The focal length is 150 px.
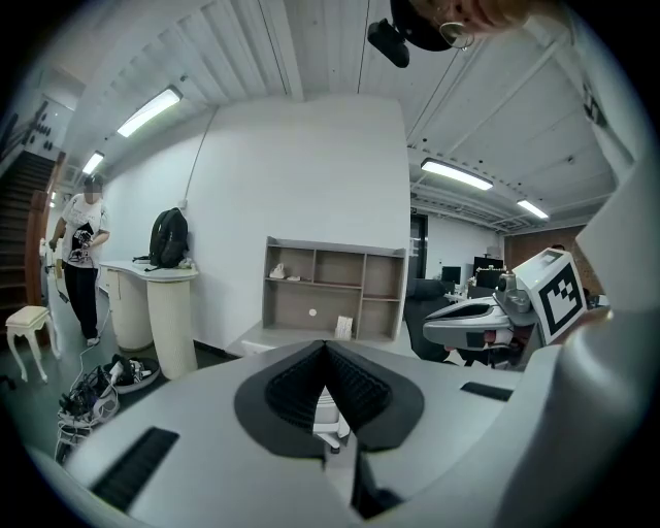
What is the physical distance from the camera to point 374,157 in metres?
1.06

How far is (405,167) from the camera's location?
106.2cm

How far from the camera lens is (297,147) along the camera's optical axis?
107.9 centimetres

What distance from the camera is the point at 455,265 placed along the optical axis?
3.71 metres

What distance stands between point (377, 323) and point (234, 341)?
93.5cm

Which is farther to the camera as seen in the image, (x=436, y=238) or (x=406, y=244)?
(x=436, y=238)

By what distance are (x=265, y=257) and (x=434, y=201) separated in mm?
4252

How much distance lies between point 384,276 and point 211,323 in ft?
4.79

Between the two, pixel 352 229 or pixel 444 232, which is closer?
pixel 352 229

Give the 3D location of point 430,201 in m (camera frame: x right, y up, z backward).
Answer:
(2.637, 1.599, -3.421)

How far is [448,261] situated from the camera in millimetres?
3718

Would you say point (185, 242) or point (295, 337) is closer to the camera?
point (295, 337)

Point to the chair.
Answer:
(328, 407)

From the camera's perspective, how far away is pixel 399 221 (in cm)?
106.5

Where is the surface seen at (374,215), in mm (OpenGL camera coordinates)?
(338, 351, -1067)

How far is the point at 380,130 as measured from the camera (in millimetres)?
1067

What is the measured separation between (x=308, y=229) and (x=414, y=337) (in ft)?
3.74

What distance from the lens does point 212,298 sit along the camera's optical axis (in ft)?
3.63
